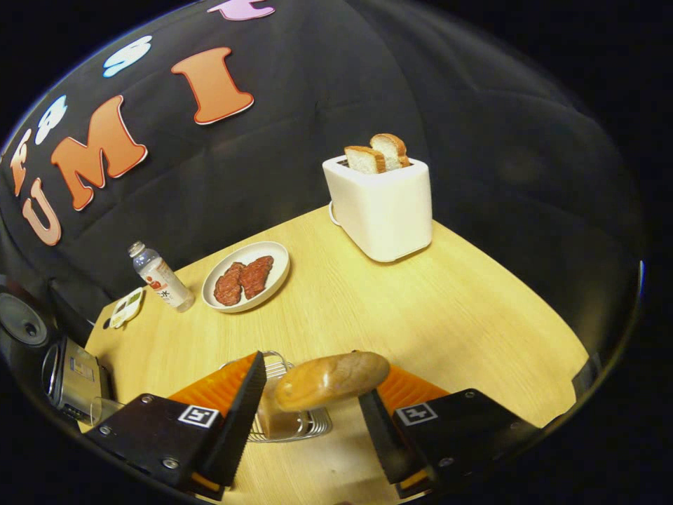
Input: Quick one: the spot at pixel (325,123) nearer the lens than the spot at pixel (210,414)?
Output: no
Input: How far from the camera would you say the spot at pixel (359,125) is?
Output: 55.9 centimetres
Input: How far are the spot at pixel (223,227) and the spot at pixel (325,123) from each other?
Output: 45.3 centimetres
